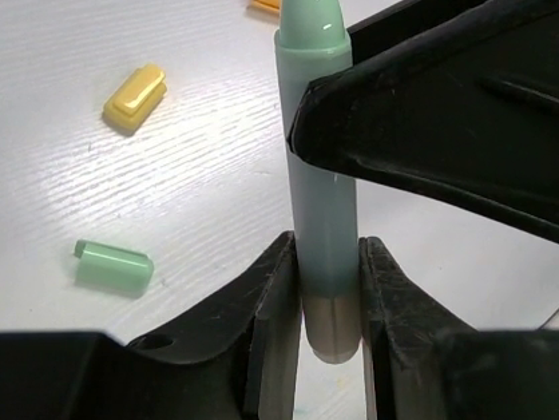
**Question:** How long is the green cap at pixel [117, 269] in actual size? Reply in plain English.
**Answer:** Along its longest axis, the green cap at pixel [117, 269] measures 3.8 cm.

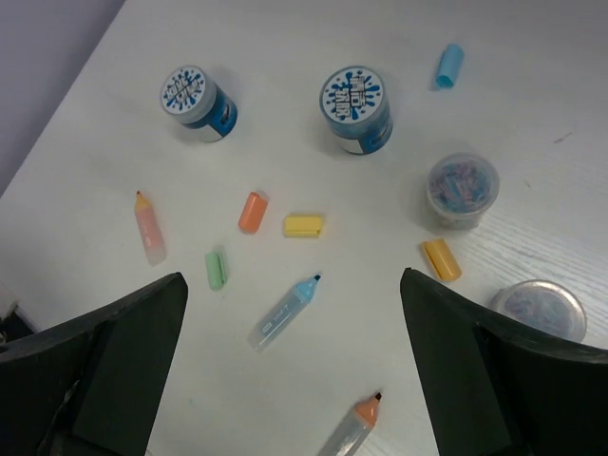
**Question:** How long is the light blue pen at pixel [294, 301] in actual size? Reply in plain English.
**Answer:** Along its longest axis, the light blue pen at pixel [294, 301] measures 10.6 cm.

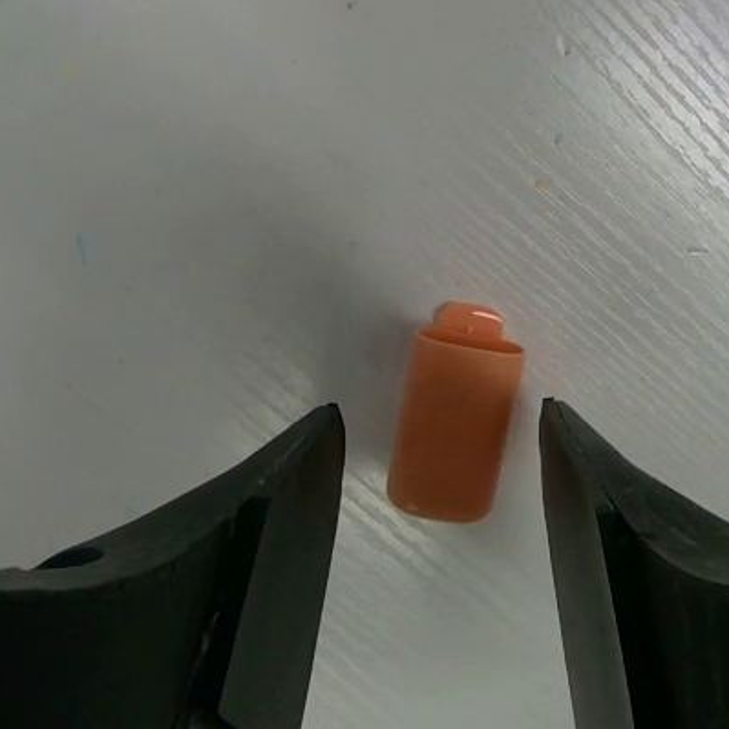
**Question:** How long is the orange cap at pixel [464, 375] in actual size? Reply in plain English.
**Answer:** Along its longest axis, the orange cap at pixel [464, 375] measures 4.7 cm.

